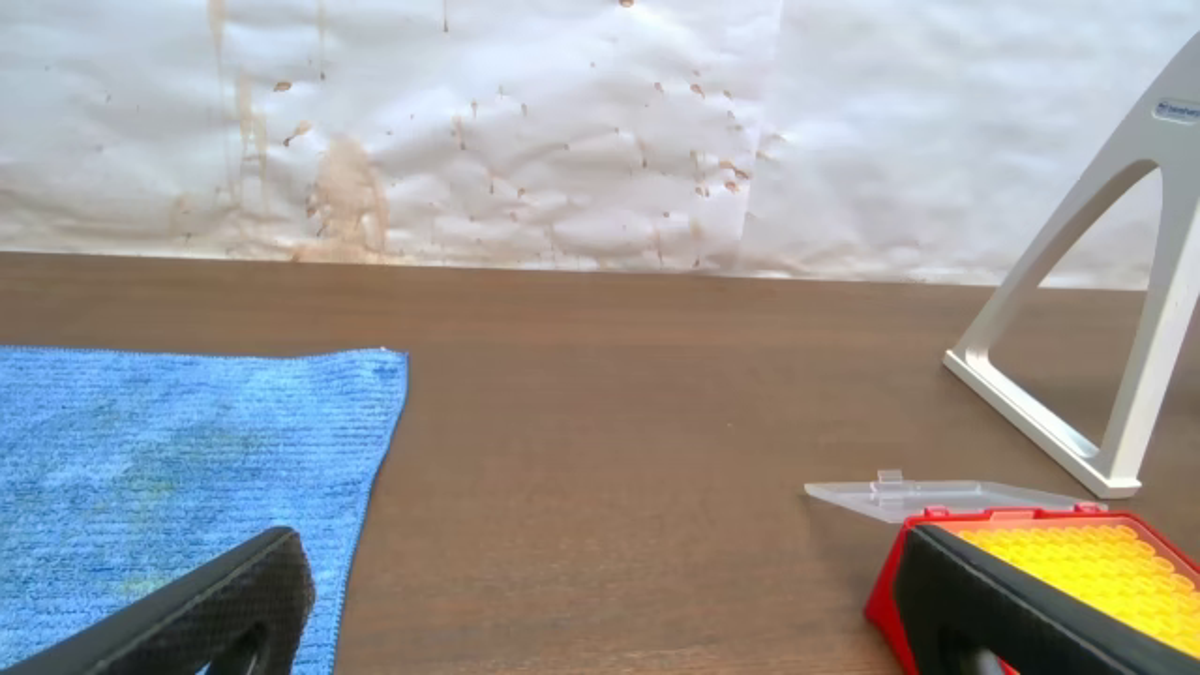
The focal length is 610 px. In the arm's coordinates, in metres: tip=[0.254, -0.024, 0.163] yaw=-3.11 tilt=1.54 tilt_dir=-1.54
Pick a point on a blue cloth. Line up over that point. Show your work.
Blue cloth: at (173, 450)
Where the gripper would land: below the picture
Offset right in the picture ≈ -0.232 m
Offset up in the picture ≈ 0.189 m
Picture right, in the arm's axes = (cos(yaw), sin(yaw)) = (cos(-3.11), sin(-3.11)) = (-1.000, -0.032)
Picture up, in the arm's axes = (-sin(yaw), cos(yaw)) = (0.032, -1.000)
Move = offset right × picture right + offset up × picture up = -0.232 × (-1.000, -0.032) + 0.189 × (0.032, -1.000) = (0.238, -0.182) m
New position = tip + move = (0.254, -0.024) + (0.238, -0.182) = (0.492, -0.206) m
Distance to move = √(0.238² + (-0.182)²) = 0.300 m
Lined up to begin with (within 0.02 m)? 0.300 ≥ 0.02, so no
